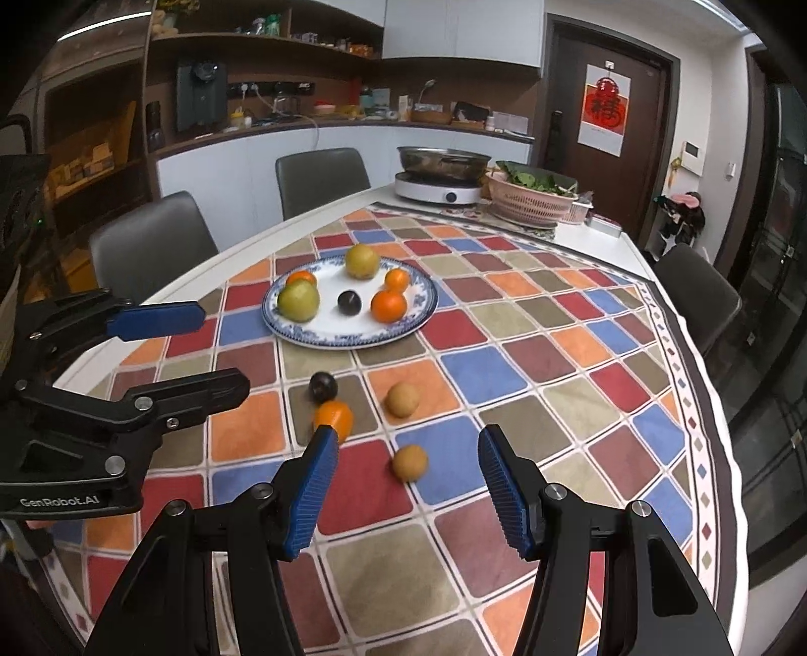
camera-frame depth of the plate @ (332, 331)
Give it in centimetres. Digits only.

32.5

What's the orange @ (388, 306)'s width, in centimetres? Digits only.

3.9

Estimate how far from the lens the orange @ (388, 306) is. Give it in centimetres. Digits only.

32.7

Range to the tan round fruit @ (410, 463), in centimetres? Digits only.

19.8

